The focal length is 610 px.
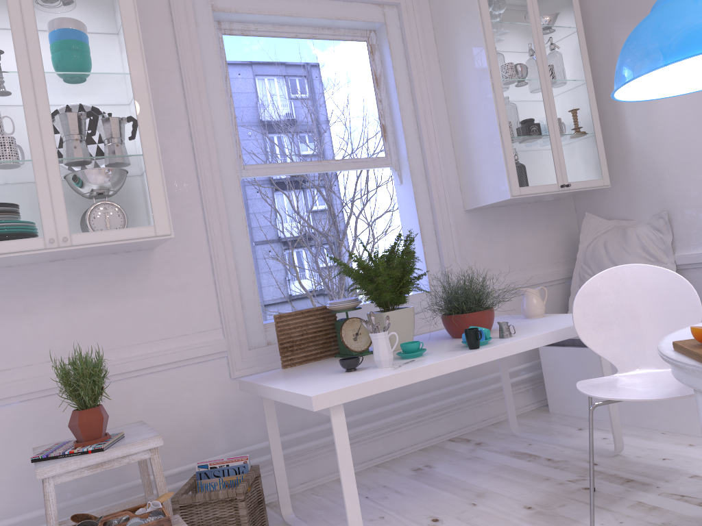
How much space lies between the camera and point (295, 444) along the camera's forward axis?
2959 mm

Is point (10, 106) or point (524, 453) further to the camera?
point (524, 453)

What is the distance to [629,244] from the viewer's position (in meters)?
3.60

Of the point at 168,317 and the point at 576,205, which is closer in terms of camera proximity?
the point at 168,317

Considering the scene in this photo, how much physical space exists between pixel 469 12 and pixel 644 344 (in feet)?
6.67

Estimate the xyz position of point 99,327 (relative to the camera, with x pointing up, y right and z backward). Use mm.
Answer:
(-276, -1068, -2585)

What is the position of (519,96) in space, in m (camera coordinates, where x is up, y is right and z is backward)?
(0.92, 0.93, -3.36)

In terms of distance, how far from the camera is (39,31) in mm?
2214

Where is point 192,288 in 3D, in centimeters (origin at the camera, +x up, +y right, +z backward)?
(-12, -73, -279)

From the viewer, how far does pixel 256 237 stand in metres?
6.50

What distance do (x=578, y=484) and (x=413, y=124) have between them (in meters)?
2.08

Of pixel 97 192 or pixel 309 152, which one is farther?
pixel 309 152

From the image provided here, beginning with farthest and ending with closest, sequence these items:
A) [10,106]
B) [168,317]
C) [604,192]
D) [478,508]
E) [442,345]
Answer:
[604,192] > [168,317] > [442,345] > [478,508] > [10,106]

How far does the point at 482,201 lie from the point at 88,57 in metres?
2.14

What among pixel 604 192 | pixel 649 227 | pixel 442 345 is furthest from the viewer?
pixel 604 192

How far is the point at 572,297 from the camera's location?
3809 millimetres

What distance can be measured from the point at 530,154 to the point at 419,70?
81 cm

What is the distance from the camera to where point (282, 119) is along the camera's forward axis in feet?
10.7

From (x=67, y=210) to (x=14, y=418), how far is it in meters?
0.88

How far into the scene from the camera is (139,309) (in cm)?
267

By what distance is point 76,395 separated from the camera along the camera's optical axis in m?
2.10

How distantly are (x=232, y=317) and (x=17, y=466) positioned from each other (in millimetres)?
1040

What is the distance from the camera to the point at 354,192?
4.97 m
